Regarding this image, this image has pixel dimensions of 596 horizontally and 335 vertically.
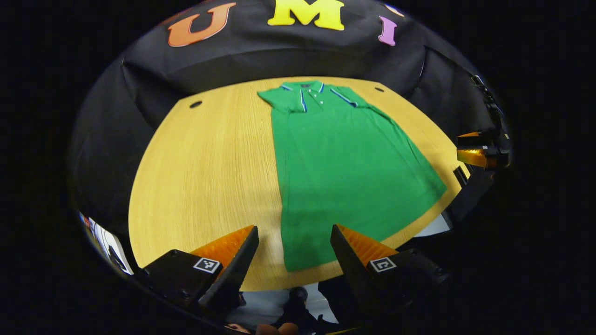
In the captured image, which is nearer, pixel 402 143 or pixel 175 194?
pixel 175 194

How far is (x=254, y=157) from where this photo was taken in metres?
0.255

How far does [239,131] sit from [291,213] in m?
0.225

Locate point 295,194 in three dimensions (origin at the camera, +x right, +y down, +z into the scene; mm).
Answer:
(-2, 41, 216)

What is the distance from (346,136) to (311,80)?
0.413m

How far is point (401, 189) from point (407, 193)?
0.018 m

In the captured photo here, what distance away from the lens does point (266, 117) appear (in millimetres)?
331

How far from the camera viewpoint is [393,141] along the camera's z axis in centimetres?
30.0

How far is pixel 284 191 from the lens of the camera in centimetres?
21.8

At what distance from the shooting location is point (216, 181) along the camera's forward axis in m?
0.223

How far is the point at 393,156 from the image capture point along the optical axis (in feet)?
0.895

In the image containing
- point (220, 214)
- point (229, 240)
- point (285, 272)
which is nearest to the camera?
point (229, 240)

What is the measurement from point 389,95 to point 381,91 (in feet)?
0.131

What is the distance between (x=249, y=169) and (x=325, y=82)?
0.536m

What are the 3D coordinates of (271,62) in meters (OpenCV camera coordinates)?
(-0.109, -0.511, 0.458)

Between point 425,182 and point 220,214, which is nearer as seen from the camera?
point 220,214

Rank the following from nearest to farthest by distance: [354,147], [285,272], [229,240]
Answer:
1. [229,240]
2. [285,272]
3. [354,147]

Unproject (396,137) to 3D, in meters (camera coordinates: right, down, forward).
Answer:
(0.257, -0.098, 0.313)

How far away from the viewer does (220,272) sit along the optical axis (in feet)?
0.197

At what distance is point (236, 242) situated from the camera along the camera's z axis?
4.12 inches

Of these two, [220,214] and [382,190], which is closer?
[220,214]

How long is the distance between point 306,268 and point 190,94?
779mm

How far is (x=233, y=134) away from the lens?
0.291 metres
